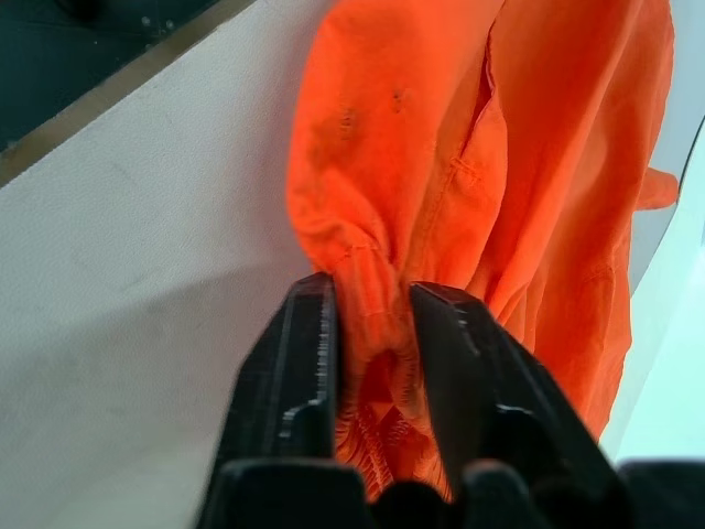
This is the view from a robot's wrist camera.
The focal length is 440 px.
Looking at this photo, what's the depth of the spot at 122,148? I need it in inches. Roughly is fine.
3 inches
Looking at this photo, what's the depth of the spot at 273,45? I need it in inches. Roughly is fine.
4 inches
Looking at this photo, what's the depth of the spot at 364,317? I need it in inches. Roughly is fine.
3 inches
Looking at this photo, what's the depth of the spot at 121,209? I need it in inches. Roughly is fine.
3 inches
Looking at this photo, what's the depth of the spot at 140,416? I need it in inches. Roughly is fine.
4 inches
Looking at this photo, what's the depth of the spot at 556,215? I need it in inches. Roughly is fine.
6 inches
